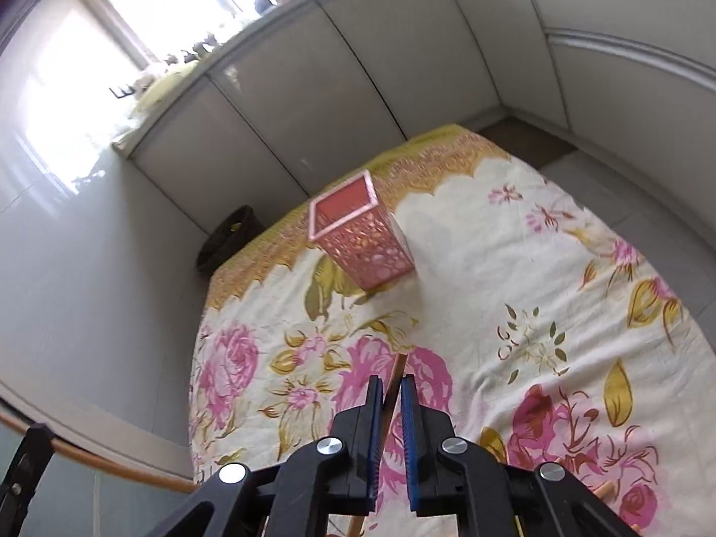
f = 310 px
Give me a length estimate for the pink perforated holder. 128 millimetres
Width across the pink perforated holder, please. 76 millimetres
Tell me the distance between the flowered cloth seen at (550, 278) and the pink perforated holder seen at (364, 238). 187 millimetres
